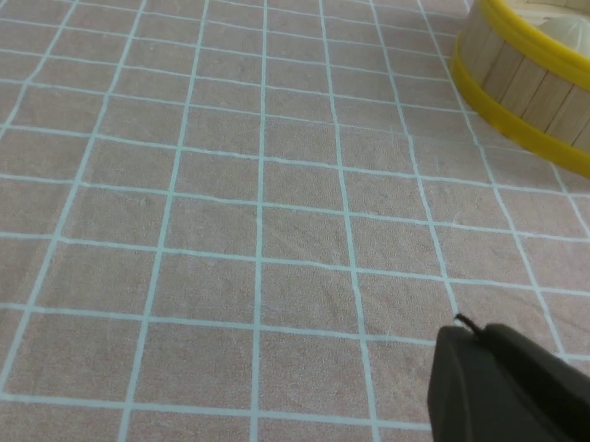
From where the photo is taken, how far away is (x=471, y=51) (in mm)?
410

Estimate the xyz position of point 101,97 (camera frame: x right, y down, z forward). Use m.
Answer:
(-0.119, -0.076, 0.337)

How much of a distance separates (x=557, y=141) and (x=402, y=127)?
97 mm

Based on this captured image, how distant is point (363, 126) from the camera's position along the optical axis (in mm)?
367

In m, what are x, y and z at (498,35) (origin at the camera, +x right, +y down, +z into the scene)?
(0.133, -0.122, 0.378)

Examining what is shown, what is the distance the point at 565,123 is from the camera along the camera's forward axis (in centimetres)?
35.9

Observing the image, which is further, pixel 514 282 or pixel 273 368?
pixel 514 282

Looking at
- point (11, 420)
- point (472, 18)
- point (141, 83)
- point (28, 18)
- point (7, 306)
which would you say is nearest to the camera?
point (11, 420)

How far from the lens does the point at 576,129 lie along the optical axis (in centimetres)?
35.8

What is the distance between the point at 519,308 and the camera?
0.280 m

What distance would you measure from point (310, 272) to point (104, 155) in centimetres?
13.2

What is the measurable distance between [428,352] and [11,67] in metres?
0.299

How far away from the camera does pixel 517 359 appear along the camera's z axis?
0.336 feet

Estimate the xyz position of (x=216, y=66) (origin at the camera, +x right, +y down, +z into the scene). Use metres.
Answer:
(-0.055, -0.108, 0.386)

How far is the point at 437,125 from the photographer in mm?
383

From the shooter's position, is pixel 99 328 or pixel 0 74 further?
pixel 0 74

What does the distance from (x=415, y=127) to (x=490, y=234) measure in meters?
0.098

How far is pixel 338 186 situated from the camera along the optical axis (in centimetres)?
32.0

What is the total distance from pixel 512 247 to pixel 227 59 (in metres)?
0.227

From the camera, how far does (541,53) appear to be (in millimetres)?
352

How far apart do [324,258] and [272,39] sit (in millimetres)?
219

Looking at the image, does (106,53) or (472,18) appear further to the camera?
(472,18)

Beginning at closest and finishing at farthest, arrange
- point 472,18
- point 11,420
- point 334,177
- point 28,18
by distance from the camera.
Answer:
point 11,420 < point 334,177 < point 28,18 < point 472,18
